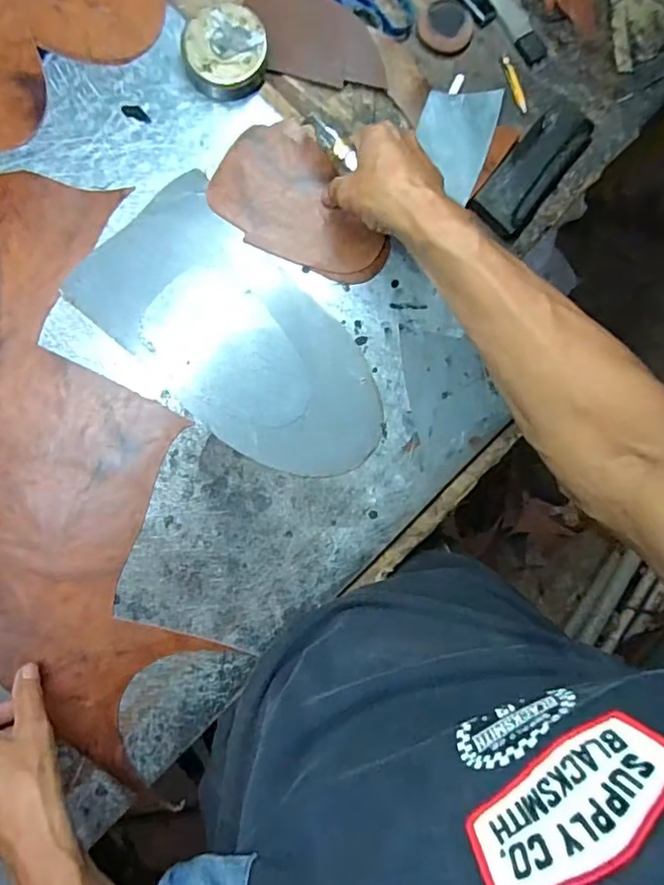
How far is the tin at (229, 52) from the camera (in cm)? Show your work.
Edge pixels: (224, 3), (224, 102)
True span ~ 9.0 cm
Span in pixels = 102 - 3 = 99 px
Focal length ~ 550 px
Distance = focal length * true span / span in pixels = 550 * 9.0 / 99 = 50.0 cm
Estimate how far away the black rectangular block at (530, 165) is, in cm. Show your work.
Edge pixels: (581, 112), (487, 226)
True span ~ 14.7 cm
Span in pixels = sqrt((581 - 487)**2 + (226 - 112)**2) = 148 px
Distance = focal length * true span / span in pixels = 550 * 14.7 / 148 = 54.6 cm
